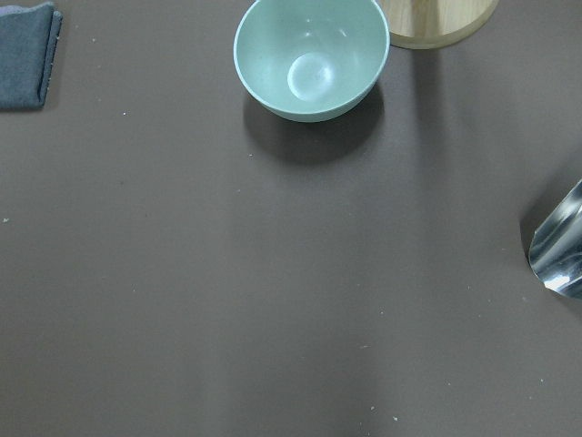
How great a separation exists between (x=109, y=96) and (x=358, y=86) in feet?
0.858

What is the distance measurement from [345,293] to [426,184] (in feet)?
0.399

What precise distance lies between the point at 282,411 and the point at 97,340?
180 millimetres

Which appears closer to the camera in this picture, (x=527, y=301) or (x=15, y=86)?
(x=527, y=301)

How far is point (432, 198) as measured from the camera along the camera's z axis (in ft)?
1.220

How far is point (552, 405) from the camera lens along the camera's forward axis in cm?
32.3

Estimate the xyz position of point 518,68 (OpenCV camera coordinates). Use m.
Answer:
(0.209, -0.137, 0.387)

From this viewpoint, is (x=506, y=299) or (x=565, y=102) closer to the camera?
(x=506, y=299)

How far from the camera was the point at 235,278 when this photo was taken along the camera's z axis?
37.9 cm

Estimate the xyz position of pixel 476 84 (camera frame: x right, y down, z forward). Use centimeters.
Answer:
(17.1, -12.3, 39.0)

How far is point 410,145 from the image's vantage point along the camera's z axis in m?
0.386

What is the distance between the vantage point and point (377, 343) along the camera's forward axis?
35.2 cm

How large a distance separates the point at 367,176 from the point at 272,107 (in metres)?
0.106

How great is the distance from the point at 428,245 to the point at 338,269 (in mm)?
80

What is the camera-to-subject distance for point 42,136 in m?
0.445

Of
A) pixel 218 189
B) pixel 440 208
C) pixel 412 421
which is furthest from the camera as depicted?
pixel 218 189

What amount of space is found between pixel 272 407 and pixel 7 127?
1.317ft

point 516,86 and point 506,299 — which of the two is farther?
point 516,86

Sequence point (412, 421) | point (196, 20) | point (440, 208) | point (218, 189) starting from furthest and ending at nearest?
point (196, 20) → point (218, 189) → point (440, 208) → point (412, 421)

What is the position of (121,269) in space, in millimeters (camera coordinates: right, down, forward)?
(-161, 49, 397)

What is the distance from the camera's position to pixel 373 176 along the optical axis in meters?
0.384

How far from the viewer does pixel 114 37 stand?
46.1 centimetres

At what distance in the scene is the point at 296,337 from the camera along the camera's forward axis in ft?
1.185
